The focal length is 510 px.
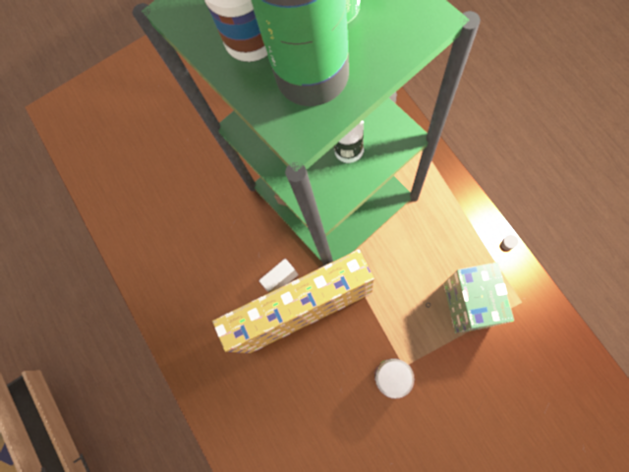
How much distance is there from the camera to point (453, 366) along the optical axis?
99.6 cm

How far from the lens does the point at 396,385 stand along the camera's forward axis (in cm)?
88.0

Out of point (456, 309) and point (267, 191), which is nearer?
point (456, 309)

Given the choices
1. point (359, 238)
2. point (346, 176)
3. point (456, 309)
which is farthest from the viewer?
point (359, 238)

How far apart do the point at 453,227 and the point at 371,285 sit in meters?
0.25

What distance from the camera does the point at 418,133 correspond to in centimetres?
79.8

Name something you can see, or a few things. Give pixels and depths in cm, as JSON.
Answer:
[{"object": "box", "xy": [278, 276], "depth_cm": 100.8}, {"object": "can", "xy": [394, 378], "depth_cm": 88.4}]

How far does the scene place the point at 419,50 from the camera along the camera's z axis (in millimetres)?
515

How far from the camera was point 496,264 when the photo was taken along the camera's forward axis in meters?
0.88

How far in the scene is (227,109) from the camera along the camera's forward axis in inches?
46.33

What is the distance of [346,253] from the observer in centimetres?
105.4

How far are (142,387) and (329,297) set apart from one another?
129.1cm

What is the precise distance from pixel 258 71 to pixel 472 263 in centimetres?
67.8

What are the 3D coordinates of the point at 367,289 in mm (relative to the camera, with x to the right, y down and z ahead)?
(99, 101, 950)

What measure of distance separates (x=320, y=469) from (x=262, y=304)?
0.36 m

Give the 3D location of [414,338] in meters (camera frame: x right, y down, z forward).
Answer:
(0.200, 0.206, 1.014)

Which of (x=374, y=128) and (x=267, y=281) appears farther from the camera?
(x=267, y=281)

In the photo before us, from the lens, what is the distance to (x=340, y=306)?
100.3 centimetres
